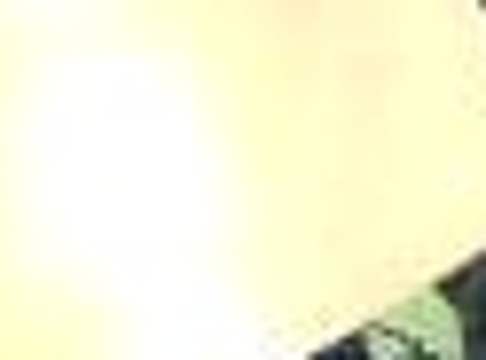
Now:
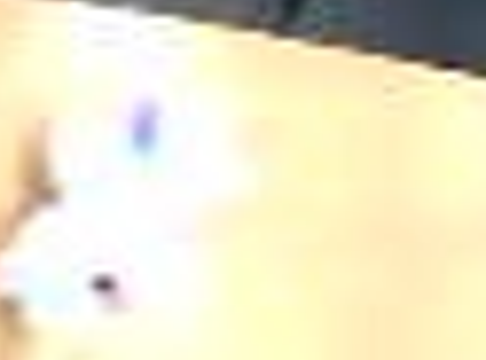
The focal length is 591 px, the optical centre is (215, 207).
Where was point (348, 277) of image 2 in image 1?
out of view
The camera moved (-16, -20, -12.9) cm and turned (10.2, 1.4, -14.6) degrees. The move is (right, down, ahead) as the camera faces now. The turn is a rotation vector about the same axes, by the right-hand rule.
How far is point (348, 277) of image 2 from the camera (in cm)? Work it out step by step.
Match in image 1: out of view, so can't triangulate
Depth by eye ≈ 42.9 cm
